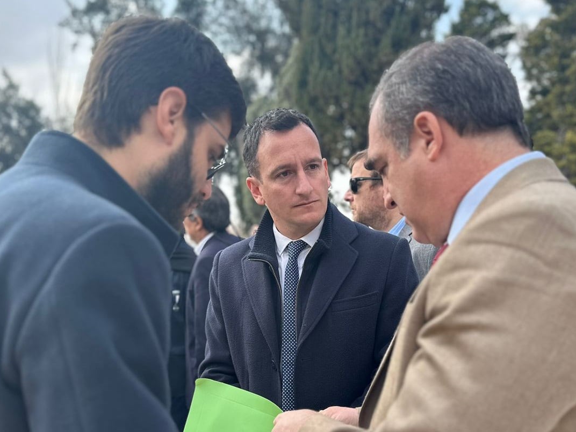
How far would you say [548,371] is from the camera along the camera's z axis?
1.39 meters

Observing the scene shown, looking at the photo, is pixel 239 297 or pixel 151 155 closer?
pixel 151 155

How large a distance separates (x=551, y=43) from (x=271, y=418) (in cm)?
2666

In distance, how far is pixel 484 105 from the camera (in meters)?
1.68

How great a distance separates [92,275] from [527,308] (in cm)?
90

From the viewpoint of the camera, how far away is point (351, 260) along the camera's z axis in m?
2.97

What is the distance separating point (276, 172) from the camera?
328 cm

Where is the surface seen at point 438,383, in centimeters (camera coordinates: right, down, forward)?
(32, 36, 144)

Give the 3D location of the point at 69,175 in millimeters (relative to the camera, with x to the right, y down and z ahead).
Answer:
(-516, -94, 1599)

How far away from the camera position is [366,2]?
85.4 feet

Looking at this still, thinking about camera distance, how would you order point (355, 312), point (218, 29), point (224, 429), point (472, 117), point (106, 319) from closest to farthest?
point (106, 319) → point (472, 117) → point (224, 429) → point (355, 312) → point (218, 29)

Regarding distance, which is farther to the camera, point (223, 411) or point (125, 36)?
point (223, 411)

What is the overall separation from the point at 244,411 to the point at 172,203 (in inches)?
37.7

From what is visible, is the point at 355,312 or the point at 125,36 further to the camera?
the point at 355,312

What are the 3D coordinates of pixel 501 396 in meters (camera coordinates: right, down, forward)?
(0.44, 0.38, 1.39)

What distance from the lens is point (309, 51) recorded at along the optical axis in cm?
2632

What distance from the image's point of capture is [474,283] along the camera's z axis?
4.73 feet

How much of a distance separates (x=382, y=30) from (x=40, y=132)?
25.4 m

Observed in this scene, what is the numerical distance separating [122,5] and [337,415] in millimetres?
36823

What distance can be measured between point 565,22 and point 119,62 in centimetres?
2761

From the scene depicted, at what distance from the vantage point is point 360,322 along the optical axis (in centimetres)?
287

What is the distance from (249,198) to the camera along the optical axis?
84.4ft

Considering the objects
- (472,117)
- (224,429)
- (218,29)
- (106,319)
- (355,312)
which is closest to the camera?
(106,319)
